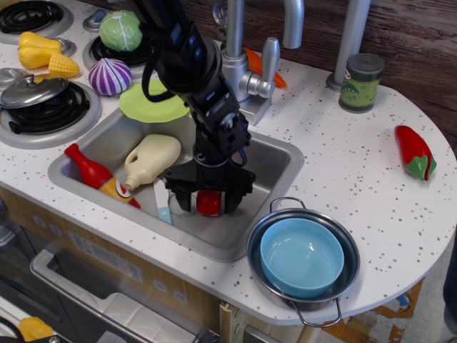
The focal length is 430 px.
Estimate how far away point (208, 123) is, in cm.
36.6
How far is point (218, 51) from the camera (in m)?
0.316
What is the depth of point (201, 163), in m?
0.435
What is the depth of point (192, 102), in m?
0.340
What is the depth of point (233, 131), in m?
0.395
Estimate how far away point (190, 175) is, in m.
0.479
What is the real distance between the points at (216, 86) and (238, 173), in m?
0.158
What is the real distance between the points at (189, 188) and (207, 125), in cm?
14.6
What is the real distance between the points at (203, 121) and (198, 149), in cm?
7.8
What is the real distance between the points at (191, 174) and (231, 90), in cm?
15.0
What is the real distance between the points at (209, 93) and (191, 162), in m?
0.155
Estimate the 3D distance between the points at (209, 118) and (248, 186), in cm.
15.6
